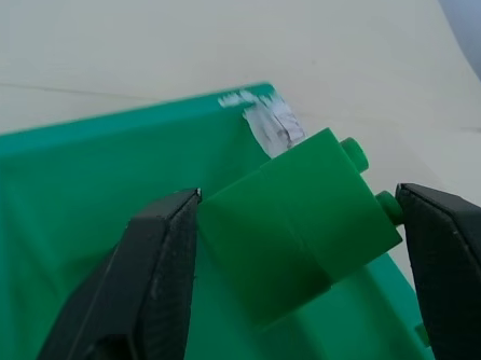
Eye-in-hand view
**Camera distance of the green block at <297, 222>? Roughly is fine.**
0.10 m

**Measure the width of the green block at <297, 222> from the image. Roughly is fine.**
0.04 m

